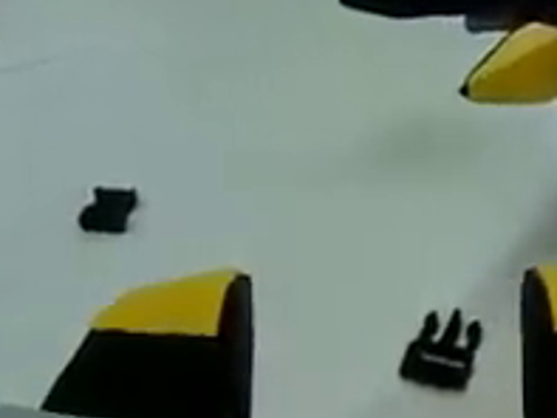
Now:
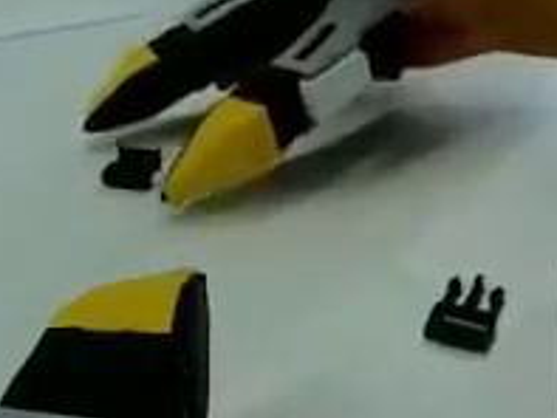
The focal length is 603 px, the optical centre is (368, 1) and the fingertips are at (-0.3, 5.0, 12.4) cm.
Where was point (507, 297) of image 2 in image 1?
[484, 333]
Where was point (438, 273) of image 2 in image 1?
[414, 309]
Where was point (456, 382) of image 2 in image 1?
out of view
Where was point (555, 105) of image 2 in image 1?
[535, 123]
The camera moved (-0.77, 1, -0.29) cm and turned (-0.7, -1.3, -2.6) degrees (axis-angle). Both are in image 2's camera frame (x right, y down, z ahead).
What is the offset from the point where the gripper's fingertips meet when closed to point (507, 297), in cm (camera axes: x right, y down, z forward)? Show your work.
Same point in image 1: (484, 333)
Lens distortion: too large to triangulate
Depth by eye ~ 17.6 cm
Right of the camera ~ 4.5 cm
Down from the camera ~ 9.7 cm
Offset = (right, down, depth) - fingertips = (4.5, 9.7, 17.6) - (-0.3, 5.0, 12.4) = (4.8, 4.7, 5.2) cm
Would closing now pinch that exact spot? no
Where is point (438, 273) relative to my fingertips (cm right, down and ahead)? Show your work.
Same point in image 1: (414, 309)
Lens distortion: too large to triangulate
Depth by eye ~ 18.9 cm
Right of the camera ~ 2.4 cm
Down from the camera ~ 9.2 cm
Offset = (right, down, depth) - fingertips = (2.4, 9.2, 18.9) - (-0.3, 5.0, 12.4) = (2.7, 4.2, 6.5) cm
Would closing now pinch that exact spot? no
